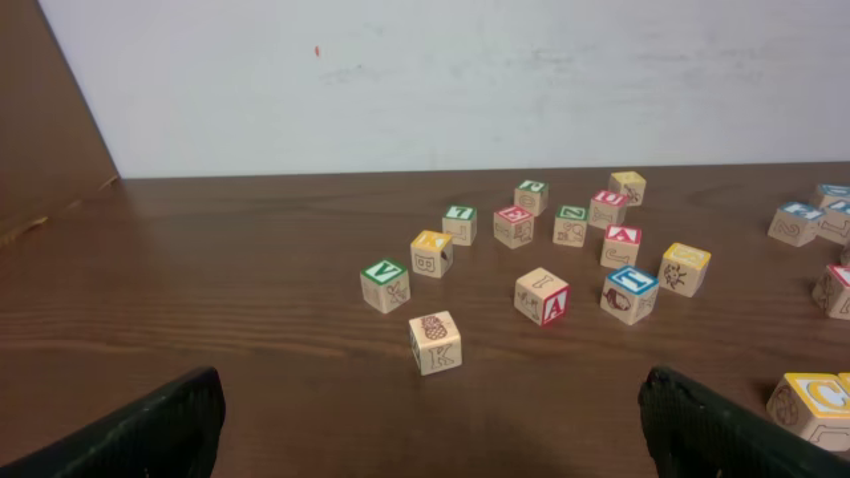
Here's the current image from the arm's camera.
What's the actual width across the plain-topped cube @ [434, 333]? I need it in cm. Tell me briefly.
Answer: The true width of the plain-topped cube @ [434, 333] is 3.4 cm.
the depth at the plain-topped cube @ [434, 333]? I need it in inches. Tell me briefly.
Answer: Along the camera's viewing axis, the plain-topped cube @ [434, 333] is 11.8 in out.
